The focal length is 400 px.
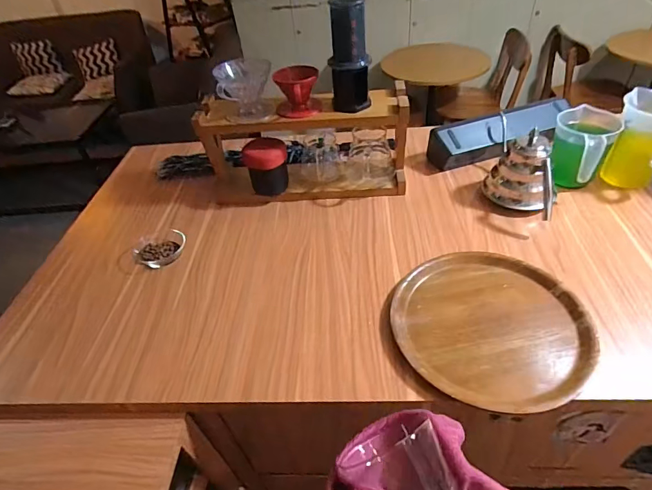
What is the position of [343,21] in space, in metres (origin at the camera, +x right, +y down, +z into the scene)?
(0.030, -0.398, 0.710)

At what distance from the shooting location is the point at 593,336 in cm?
58.1

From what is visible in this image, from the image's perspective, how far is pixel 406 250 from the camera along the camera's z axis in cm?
76.7

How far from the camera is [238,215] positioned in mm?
892

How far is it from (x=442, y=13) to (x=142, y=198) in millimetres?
2050

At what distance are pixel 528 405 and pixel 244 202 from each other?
0.674 metres

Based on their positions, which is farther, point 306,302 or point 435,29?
point 435,29

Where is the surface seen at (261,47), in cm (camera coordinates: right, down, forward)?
(-37.7, -115.1, 231.8)

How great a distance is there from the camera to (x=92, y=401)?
59.9 centimetres

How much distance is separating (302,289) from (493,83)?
88.71 inches

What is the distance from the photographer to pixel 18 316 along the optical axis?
732mm

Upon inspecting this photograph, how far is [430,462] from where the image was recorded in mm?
326

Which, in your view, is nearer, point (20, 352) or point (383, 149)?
point (20, 352)

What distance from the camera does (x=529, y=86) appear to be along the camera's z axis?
2413 mm

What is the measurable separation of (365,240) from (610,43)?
2384mm

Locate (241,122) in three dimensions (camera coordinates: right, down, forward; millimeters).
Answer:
(-172, -248, 808)

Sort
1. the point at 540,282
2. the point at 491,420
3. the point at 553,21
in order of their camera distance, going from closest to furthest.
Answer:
the point at 491,420 → the point at 540,282 → the point at 553,21

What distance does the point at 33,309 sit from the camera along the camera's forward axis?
0.744 meters

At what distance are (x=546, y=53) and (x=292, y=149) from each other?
2070 millimetres

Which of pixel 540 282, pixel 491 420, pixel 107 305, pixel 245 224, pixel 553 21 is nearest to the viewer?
pixel 491 420

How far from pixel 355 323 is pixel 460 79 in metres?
2.216

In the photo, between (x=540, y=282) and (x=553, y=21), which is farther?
(x=553, y=21)

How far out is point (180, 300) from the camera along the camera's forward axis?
2.383 feet
